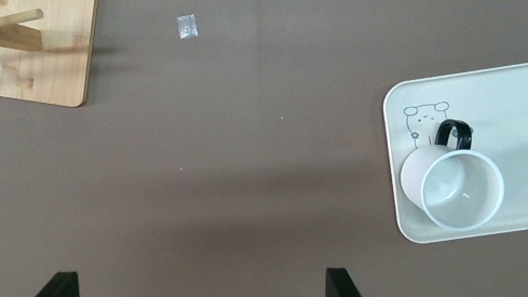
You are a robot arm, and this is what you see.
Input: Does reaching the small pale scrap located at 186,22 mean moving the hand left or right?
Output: left
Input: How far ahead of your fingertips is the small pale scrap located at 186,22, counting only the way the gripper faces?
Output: ~0.408 m
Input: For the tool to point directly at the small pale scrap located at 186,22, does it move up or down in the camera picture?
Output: up
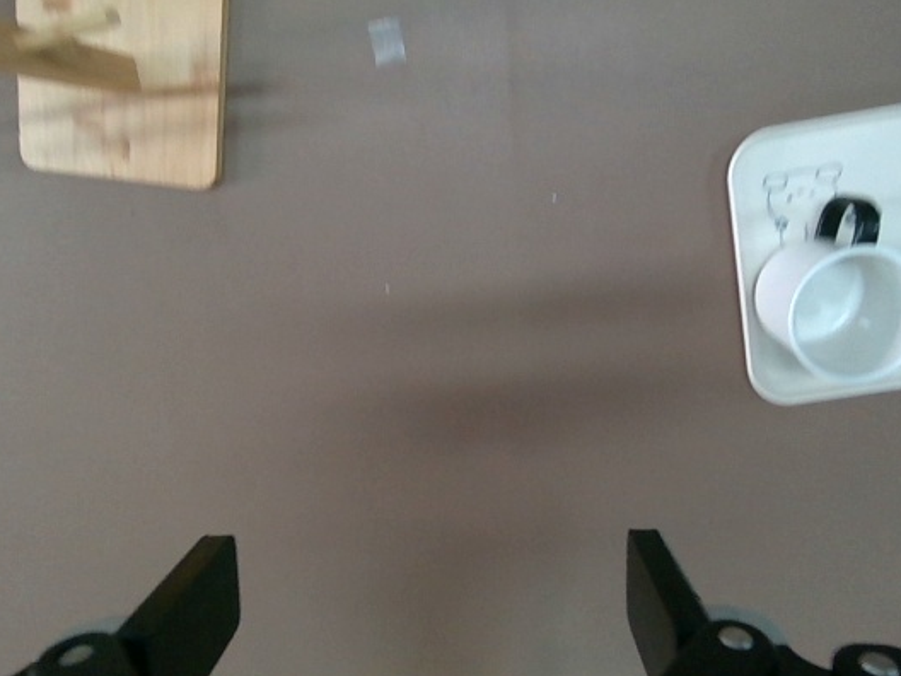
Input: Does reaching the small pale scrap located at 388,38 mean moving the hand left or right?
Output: left
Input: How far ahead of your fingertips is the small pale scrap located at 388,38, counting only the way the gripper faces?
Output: ~0.359 m
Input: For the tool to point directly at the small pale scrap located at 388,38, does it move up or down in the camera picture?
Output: up
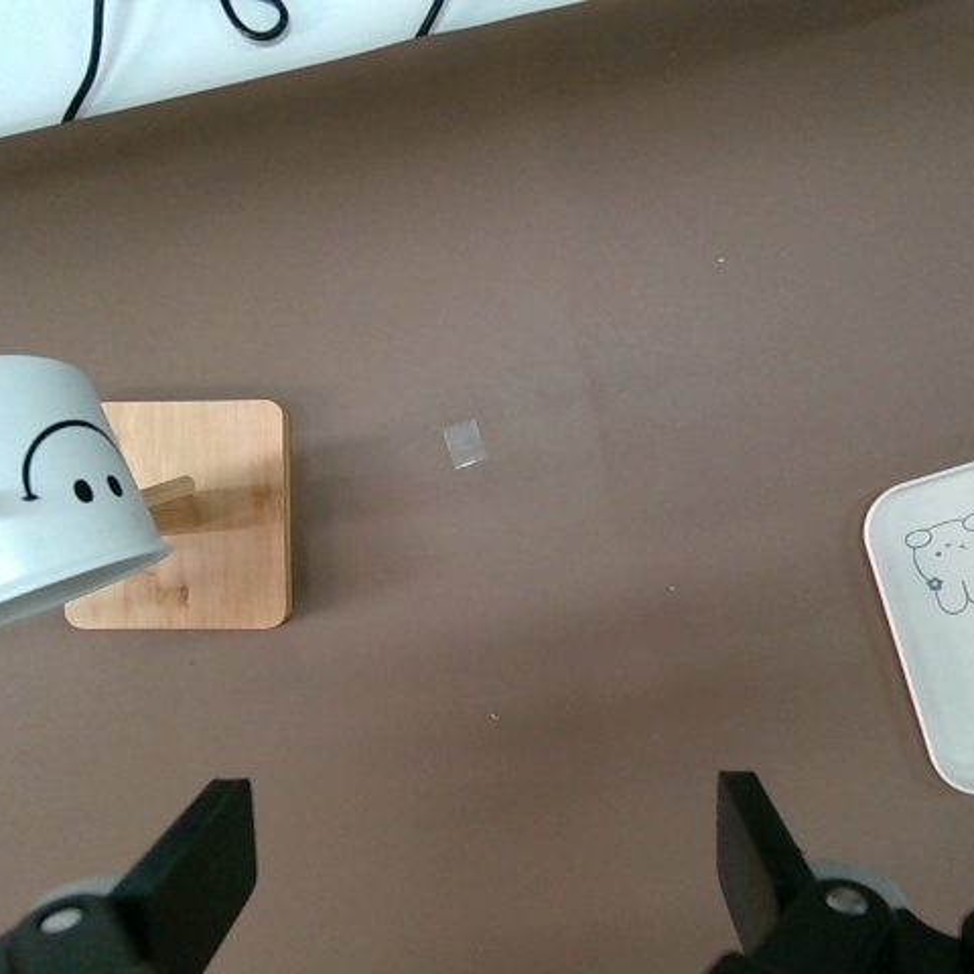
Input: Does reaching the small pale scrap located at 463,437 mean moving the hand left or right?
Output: left
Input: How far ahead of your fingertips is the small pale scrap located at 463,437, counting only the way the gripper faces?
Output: ~0.391 m
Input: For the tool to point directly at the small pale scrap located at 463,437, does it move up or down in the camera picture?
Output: up
